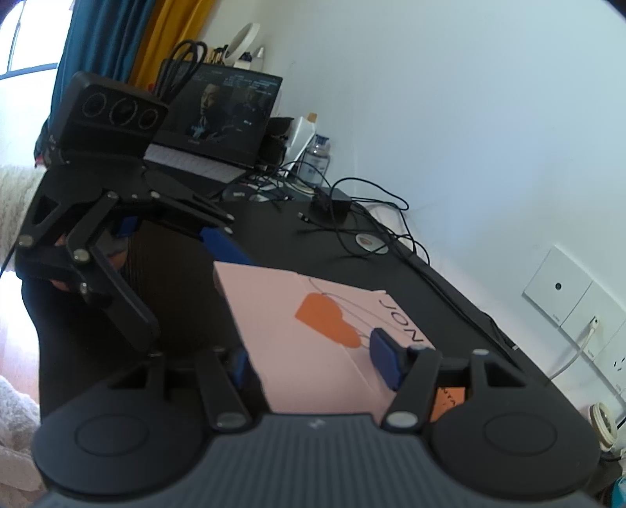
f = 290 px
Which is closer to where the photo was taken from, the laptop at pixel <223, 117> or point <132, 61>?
the laptop at pixel <223, 117>
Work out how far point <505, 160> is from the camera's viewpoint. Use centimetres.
37.3 cm
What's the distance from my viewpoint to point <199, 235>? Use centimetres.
20.5 cm
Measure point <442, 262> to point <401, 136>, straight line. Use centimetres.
27.1 cm
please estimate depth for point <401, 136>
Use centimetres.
53.5 cm
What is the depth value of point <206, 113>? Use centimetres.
61.0 cm
